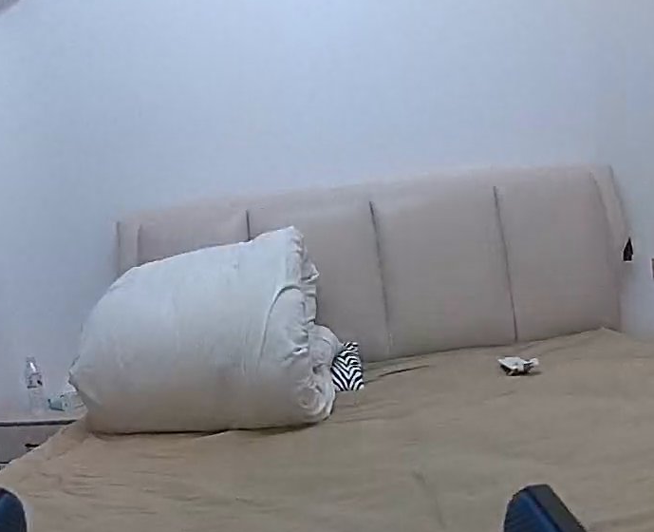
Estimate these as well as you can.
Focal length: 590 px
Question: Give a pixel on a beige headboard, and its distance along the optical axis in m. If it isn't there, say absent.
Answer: <453, 252>, 1.97 meters

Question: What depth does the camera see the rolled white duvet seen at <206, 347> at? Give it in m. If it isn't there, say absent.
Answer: The depth is 1.32 meters.

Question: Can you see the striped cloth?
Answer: Yes.

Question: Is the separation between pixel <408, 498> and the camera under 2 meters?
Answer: Yes.

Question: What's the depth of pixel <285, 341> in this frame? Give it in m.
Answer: Roughly 1.32 meters from the viewpoint.

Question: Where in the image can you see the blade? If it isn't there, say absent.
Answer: absent

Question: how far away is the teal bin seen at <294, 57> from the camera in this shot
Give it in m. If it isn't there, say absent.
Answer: absent

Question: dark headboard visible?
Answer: No.

